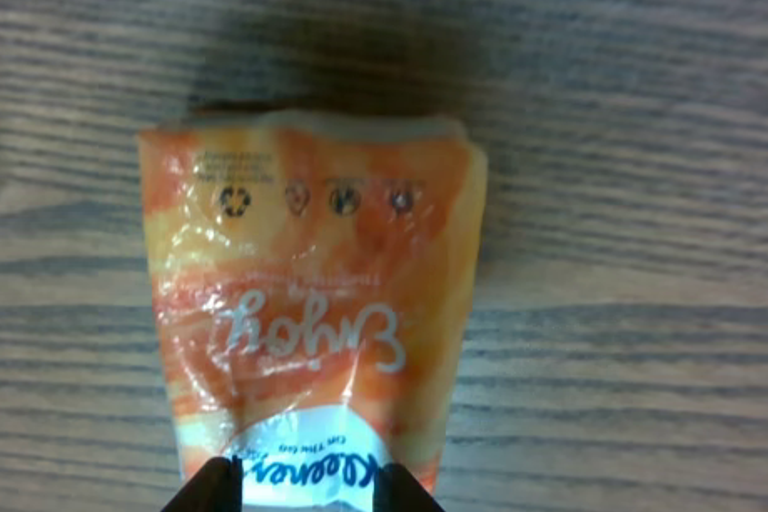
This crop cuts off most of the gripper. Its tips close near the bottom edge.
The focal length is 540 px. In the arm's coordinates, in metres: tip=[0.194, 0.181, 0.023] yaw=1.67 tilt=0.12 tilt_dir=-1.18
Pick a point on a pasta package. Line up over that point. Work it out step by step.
Pasta package: pixel (314, 207)
Going straight down, the gripper lands at: (308, 477)
Offset right in the picture: about 0.000 m
Offset up in the picture: about 0.047 m
Picture right, in the arm's axes = (cos(yaw), sin(yaw)) = (cos(1.67), sin(1.67)) = (-0.099, 0.995)
Picture up, in the arm's axes = (-sin(yaw), cos(yaw)) = (-0.995, -0.099)
Move = offset right * picture right + offset up * picture up = 0.000 * (-0.099, 0.995) + 0.047 * (-0.995, -0.099) = (-0.047, -0.005) m
Goal = tip + move = (0.194, 0.181) + (-0.047, -0.005) = (0.147, 0.176) m
Length of the move = sqrt((-0.047)^2 + (-0.005)^2) = 0.047 m
Lined up already (within 0.02 m)? 0.047 >= 0.02, so no
